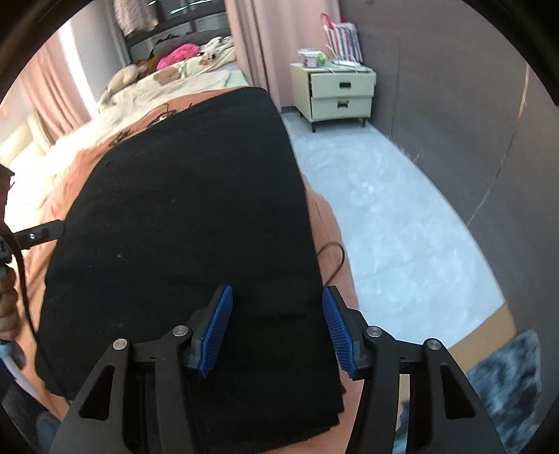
Input: Estimate the depth separation of pixel (306,154) relative to pixel (128,250).
a: 57.6 centimetres
b: 216.8 centimetres
c: 111.8 centimetres
d: 420.5 centimetres
Output: c
Input: Which is the closer of the two, pixel (416,132) or pixel (289,66)?
a: pixel (416,132)
b: pixel (289,66)
Output: a
Input: Let me know the depth of the cream nightstand at (340,94).
a: 74.4 centimetres
b: 173.6 centimetres
c: 113.7 centimetres
Output: c
Input: Depth reading at pixel (301,48)?
a: 108.0 centimetres
b: 57.7 centimetres
Output: a
